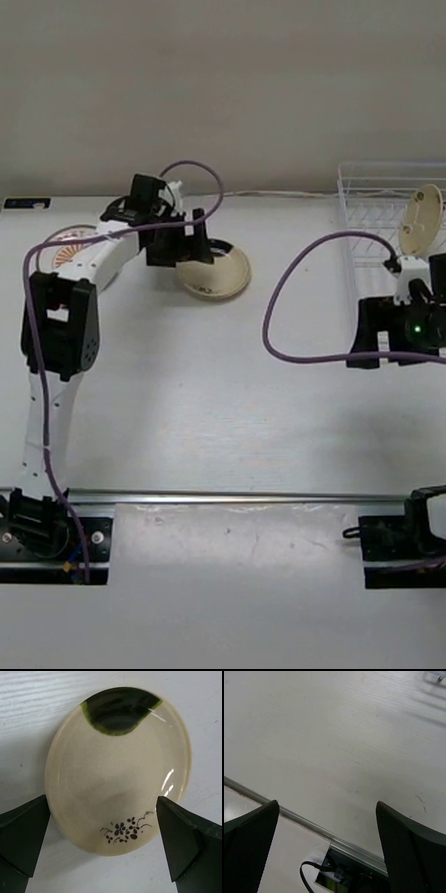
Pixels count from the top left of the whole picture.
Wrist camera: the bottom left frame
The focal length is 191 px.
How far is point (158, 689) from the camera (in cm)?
19.2
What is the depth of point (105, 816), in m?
0.196
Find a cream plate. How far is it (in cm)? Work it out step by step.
Pixel: (118, 767)
Opposite edges: (70, 840), (161, 698)
Size in the image = √((161 − 70)² + (840 − 698)²) = 169 px
True size ≈ 15.4 cm
Distance from the camera = focal length × true size ÷ size in the image = 191 × 15.4 ÷ 169 = 17.4 cm
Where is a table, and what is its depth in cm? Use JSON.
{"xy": [2, 718], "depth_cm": 14.3}
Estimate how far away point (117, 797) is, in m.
0.200
